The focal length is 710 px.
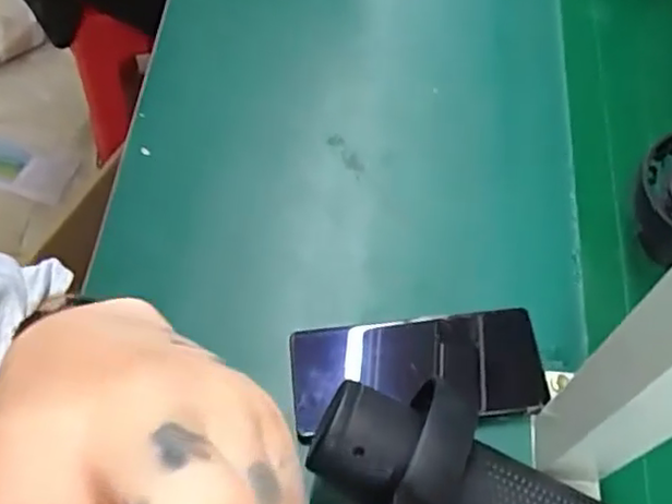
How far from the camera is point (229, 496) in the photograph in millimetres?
128

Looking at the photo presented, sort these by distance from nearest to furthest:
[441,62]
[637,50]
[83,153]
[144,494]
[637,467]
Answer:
[144,494] < [637,467] < [441,62] < [637,50] < [83,153]

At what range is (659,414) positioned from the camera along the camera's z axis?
31.4cm

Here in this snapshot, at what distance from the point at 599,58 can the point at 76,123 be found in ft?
3.462

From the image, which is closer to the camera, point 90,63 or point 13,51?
point 90,63

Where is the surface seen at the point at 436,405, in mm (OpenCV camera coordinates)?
(54, 81, 377)

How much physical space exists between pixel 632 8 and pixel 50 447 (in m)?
0.742

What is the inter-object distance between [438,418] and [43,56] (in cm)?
128.3

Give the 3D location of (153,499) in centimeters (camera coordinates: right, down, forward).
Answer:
(-3.3, 4.5, 13.0)

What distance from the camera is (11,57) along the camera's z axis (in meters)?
1.402

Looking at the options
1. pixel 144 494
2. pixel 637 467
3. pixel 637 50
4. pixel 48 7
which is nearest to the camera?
pixel 144 494

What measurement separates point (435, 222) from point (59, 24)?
2.254 feet

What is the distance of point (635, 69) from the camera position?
29.70 inches

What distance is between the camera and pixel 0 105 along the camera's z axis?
1.422 metres

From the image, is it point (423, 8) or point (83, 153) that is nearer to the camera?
point (423, 8)

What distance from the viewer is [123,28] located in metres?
0.953

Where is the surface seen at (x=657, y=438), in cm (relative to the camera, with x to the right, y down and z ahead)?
(15.4, 8.9, 33.9)

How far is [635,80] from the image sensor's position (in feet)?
2.493

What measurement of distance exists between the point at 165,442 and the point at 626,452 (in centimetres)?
30.0

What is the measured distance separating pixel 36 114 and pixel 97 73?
513 millimetres

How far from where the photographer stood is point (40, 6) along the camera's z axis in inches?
38.77

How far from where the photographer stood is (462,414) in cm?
37.5

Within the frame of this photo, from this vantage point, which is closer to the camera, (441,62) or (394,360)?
(394,360)
